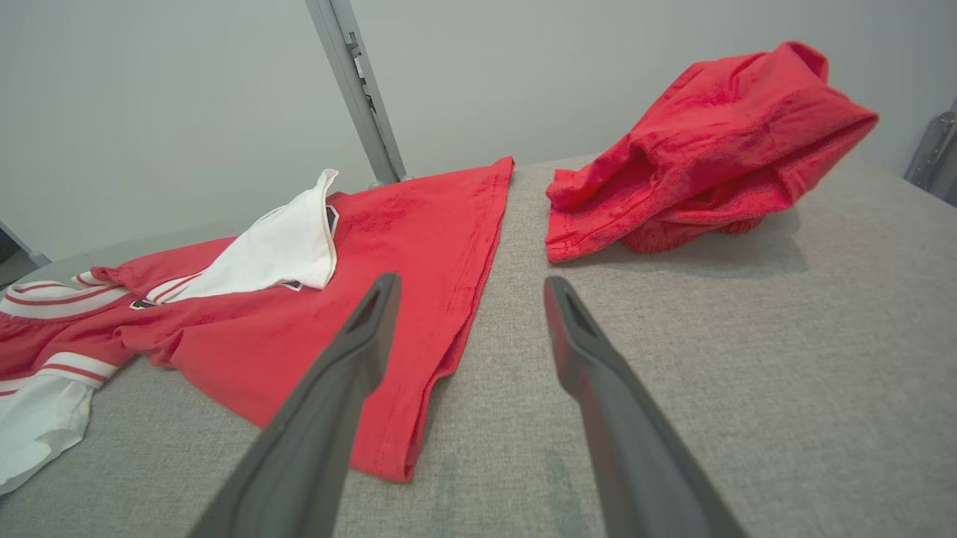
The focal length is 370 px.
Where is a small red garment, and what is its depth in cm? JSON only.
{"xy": [745, 131], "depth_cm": 17.4}
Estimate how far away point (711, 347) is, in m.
0.18
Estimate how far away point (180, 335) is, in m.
0.23
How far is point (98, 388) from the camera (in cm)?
24.0
